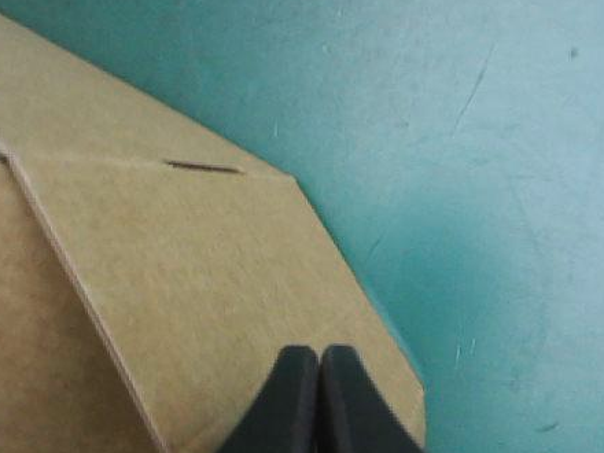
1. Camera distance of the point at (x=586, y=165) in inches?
10.8 inches
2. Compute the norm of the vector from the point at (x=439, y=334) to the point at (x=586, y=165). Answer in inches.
3.6 inches
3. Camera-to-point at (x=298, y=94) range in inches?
11.7 inches
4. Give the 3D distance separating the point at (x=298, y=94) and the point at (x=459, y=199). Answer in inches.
3.3 inches
